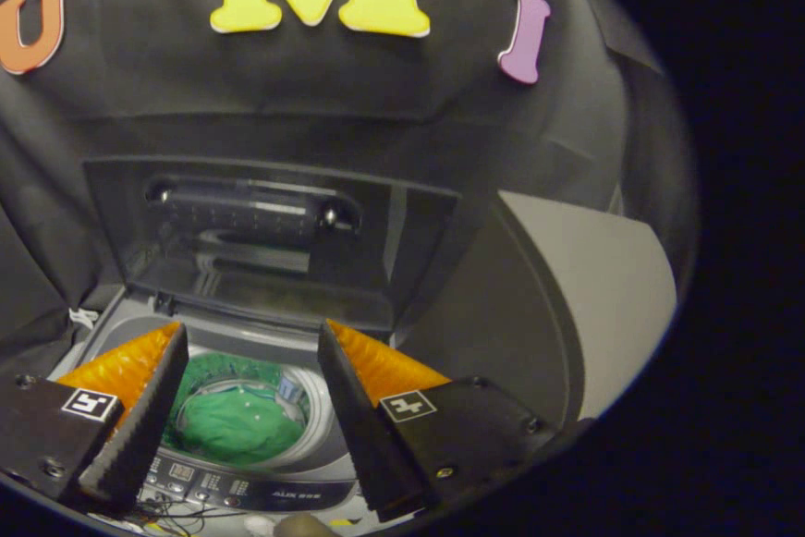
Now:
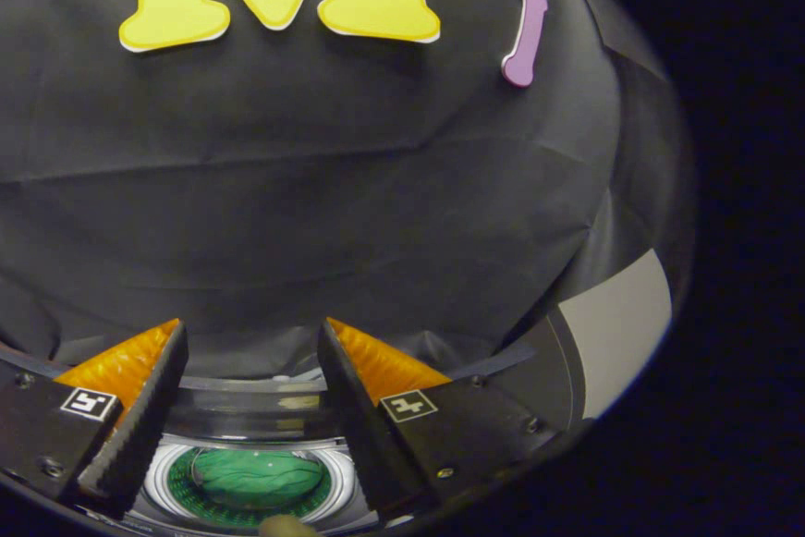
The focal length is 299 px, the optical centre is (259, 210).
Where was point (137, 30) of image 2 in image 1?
[223, 19]
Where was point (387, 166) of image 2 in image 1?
[398, 131]
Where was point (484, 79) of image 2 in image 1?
[482, 71]
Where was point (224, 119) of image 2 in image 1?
[276, 83]
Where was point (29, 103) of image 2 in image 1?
[133, 60]
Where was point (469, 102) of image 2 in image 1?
[467, 86]
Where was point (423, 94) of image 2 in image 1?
[425, 76]
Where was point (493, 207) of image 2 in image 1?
[500, 188]
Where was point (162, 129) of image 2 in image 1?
[232, 87]
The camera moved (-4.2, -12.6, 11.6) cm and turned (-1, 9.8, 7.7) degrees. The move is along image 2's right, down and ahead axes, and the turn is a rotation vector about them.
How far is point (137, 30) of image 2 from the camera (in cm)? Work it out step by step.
In image 1: (223, 19)
Lens distortion: too large to triangulate
Estimated depth ≈ 24.4 cm
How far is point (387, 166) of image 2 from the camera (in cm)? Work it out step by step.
In image 1: (398, 131)
Lens distortion: too large to triangulate
Estimated depth ≈ 39.2 cm
